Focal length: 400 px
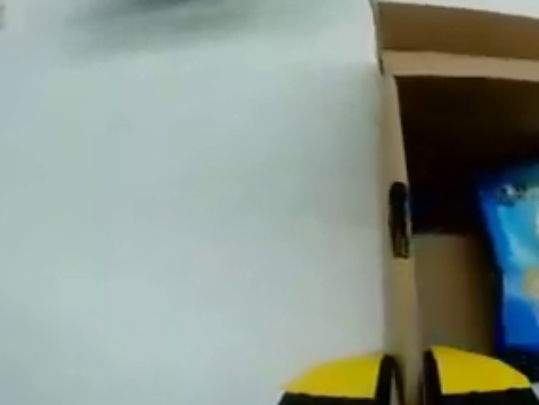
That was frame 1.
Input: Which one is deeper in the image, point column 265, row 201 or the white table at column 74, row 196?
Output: The white table at column 74, row 196
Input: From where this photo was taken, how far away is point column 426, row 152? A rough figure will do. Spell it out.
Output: Eight inches
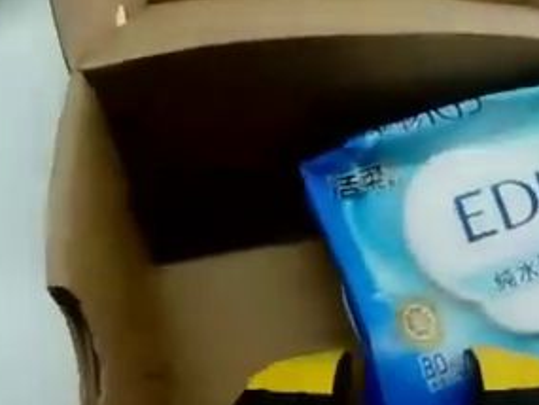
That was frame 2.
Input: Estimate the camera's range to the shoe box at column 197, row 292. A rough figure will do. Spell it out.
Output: Six inches
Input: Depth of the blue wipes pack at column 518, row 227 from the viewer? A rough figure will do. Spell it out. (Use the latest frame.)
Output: Four inches
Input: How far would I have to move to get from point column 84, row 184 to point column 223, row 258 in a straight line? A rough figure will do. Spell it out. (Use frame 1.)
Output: Six inches
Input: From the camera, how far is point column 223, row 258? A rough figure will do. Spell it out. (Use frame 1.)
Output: Nine inches
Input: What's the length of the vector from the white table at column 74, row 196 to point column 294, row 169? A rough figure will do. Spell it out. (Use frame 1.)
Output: Seven inches
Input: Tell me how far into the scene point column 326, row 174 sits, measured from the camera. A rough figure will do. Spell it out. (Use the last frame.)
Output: Five inches
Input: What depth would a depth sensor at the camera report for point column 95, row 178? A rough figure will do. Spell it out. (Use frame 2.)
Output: Four inches
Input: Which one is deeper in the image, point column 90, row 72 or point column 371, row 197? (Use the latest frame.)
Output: Point column 371, row 197
